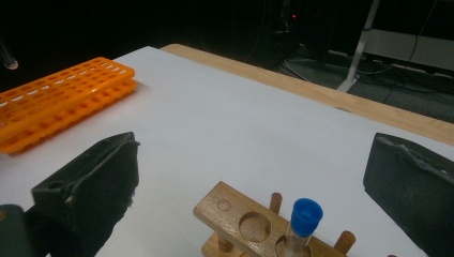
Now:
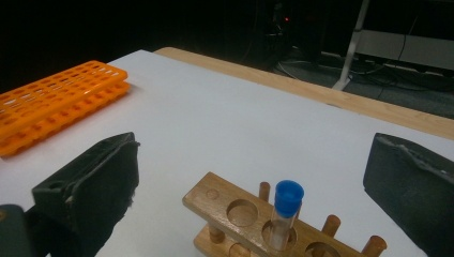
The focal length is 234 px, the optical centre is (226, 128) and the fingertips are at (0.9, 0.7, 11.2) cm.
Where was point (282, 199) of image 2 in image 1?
[300, 219]
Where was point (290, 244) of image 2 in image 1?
out of view
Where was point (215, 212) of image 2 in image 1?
[227, 225]
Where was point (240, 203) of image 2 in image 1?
[252, 216]
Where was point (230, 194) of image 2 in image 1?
[242, 206]
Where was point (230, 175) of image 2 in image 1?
[238, 180]
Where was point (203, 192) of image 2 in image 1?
[215, 202]
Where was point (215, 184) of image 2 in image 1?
[227, 195]
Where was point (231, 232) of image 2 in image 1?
[244, 247]
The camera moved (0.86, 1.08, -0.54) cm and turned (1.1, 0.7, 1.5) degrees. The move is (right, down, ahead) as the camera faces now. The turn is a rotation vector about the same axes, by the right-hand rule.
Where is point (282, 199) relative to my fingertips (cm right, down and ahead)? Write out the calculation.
In image 1: (300, 219)
Lens distortion: small
Corrected for the turn = (300, 219) rotated by (-1.1, -0.7, -1.5) degrees = (300, 222)
Disparity in y = 222 - 199 = 23 px
Pixels from centre = 222 - 128 = 94 px
Depth = (focal length * move down - pixels from centre * move ahead) / disparity = (234 * 1.08 - 94 * (-0.54)) / 23 = (252.72 - (-50.76)) / 23 = 303.48 / 23 = 13.2 cm
Right of the camera = (x - centre x) * depth / focal length = (282 - 226) * 13.2 / 234 = 3.2 cm
Down from the camera = (y - centre y) * depth / focal length = (199 - 128) * 13.2 / 234 = 4.0 cm
Offset = (right, down, depth) - fingertips = (3.2, 4.0, 13.2) - (0.9, 0.7, 11.2) = (2.3, 3.3, 2.0) cm
Between the fingers? no
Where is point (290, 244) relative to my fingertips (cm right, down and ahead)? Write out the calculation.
In image 1: out of view, so can't triangulate
Depth by eye ~ 15.2 cm
Right of the camera ~ 4.2 cm
Down from the camera ~ 7.7 cm
Offset = (right, down, depth) - fingertips = (4.2, 7.7, 15.2) - (0.9, 0.7, 11.2) = (3.3, 7.0, 4.0) cm
Between the fingers? no
